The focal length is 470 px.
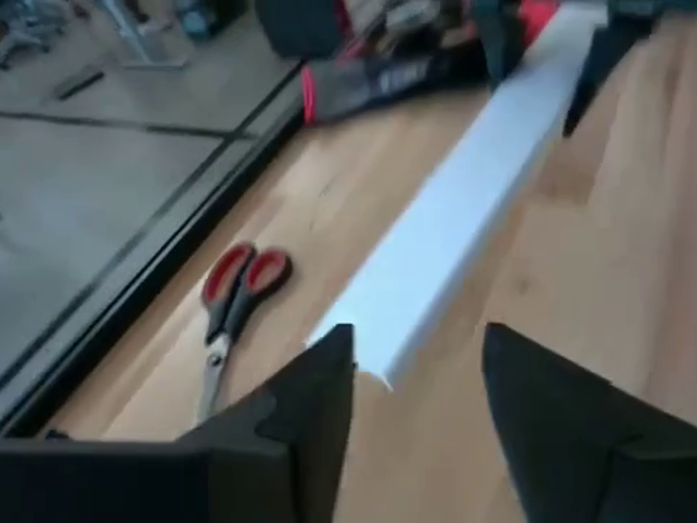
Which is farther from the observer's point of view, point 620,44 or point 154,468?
point 620,44

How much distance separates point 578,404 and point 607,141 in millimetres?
395

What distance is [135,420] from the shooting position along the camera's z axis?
1.127 ft

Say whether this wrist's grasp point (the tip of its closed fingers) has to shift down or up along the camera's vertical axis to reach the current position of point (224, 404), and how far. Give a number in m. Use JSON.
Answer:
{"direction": "down", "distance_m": 0.080}

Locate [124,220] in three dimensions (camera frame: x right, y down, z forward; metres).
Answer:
(-1.173, -0.217, 2.525)

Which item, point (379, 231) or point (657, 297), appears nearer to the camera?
point (657, 297)

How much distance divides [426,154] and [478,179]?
23.3 centimetres

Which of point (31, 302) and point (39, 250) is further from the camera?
point (39, 250)

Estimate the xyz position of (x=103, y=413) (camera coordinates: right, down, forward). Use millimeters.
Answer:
(-182, 113, 357)

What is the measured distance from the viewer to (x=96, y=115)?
141.93 inches

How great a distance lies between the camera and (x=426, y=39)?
0.566 m

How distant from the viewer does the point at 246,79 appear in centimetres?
331.4

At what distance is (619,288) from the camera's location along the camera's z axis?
0.298 m

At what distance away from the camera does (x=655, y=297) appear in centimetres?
28.6

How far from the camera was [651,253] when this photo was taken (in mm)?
308

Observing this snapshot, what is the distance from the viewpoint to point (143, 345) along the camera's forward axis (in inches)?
15.46

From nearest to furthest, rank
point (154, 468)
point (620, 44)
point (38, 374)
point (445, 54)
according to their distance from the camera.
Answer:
point (154, 468) → point (620, 44) → point (38, 374) → point (445, 54)

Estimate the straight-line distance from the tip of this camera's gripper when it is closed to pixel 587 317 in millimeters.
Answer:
229

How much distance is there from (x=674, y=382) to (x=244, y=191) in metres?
0.409

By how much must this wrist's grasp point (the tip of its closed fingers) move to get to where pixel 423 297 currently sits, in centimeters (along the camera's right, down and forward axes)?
(1.4, -0.6, 7.7)

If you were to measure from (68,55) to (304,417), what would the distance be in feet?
18.630

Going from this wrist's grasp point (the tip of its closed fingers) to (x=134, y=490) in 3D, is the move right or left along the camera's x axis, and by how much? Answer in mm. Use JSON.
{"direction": "left", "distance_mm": 32}

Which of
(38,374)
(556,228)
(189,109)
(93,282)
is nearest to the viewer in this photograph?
(556,228)

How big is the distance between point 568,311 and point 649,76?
0.939ft

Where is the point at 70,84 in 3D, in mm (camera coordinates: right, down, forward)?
(-2454, -1562, 4274)

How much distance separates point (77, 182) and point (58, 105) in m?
1.508

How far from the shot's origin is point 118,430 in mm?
343
